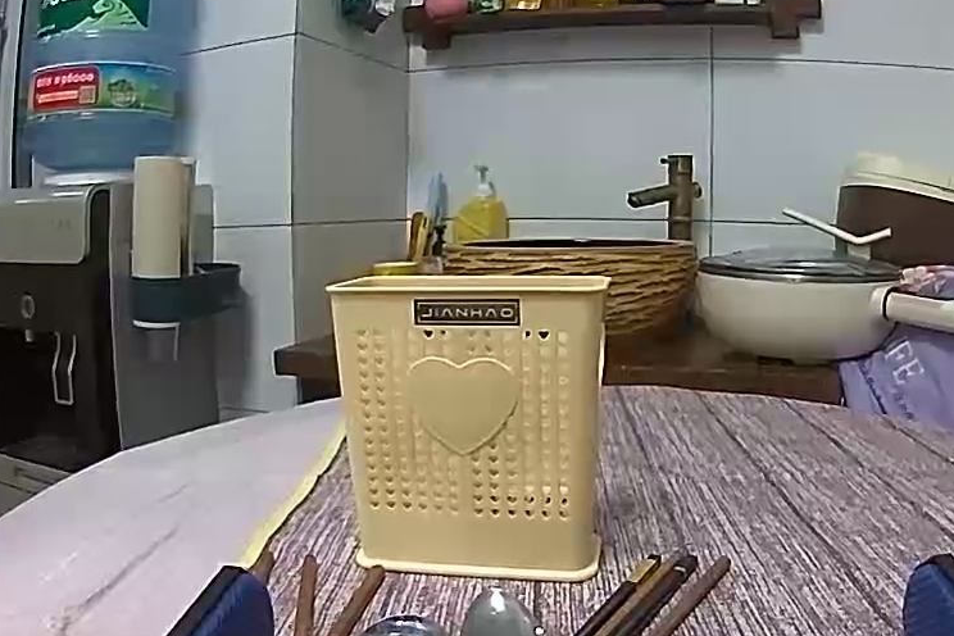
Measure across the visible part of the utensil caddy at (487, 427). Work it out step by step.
True size ≈ 13.1 cm
Endpoints: (347, 426), (598, 428)
Apparent size = √((598 - 347)² + (428 - 426)²) = 251 px
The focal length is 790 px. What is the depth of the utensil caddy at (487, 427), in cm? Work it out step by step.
Distance from the camera = focal length · true size / apparent size = 790 · 13.1 / 251 = 41.2 cm
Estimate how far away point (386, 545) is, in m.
0.411
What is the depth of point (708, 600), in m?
0.378
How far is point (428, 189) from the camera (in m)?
1.503
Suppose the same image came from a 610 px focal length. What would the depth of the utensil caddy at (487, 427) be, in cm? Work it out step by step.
Distance from the camera = focal length · true size / apparent size = 610 · 13.1 / 251 = 31.8 cm
